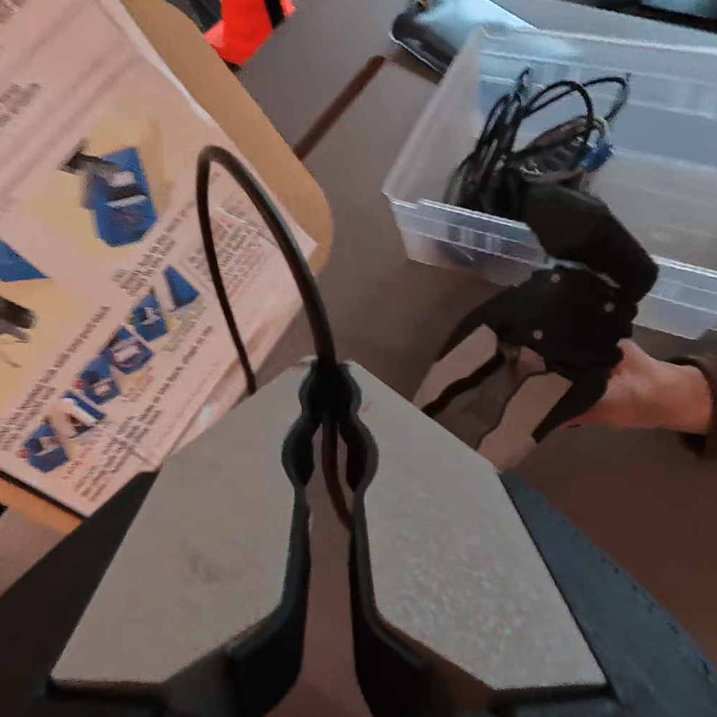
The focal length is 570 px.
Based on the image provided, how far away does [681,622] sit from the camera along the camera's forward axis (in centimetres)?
40.0

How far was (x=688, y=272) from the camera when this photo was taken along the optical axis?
427mm

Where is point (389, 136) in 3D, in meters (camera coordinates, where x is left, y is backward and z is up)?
(-0.032, -0.676, 0.243)

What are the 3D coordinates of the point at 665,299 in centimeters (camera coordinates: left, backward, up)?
(-23.9, -46.7, 4.2)

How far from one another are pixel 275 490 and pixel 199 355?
37.0 centimetres

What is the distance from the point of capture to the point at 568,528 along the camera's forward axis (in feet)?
0.275

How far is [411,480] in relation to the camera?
0.093 metres

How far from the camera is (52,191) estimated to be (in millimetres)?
371

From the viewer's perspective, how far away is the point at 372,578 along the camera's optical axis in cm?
7.4

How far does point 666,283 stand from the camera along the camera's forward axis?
1.469 ft

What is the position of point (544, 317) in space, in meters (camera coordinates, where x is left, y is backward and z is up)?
(-0.116, -0.372, 0.023)

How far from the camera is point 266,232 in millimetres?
472

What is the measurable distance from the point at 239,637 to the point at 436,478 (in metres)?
0.041

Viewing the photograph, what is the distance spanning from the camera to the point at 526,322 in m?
0.376
